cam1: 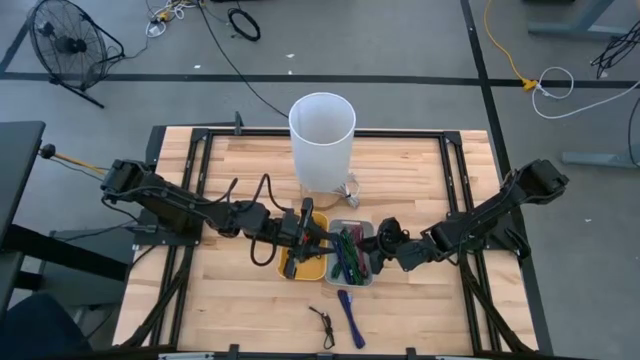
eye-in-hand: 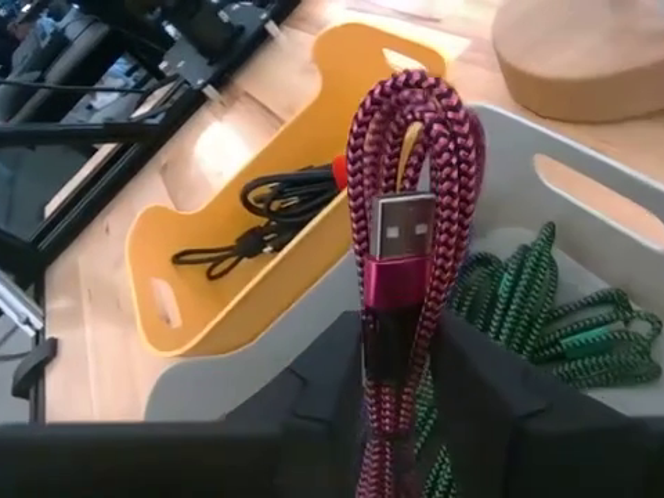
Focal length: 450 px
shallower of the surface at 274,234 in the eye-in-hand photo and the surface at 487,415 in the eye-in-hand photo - the surface at 487,415 in the eye-in-hand photo
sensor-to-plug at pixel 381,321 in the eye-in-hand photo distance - 4 in
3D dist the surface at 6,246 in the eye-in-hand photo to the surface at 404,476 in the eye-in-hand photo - 24 in
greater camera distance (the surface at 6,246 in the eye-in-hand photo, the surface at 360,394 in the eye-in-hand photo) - the surface at 6,246 in the eye-in-hand photo
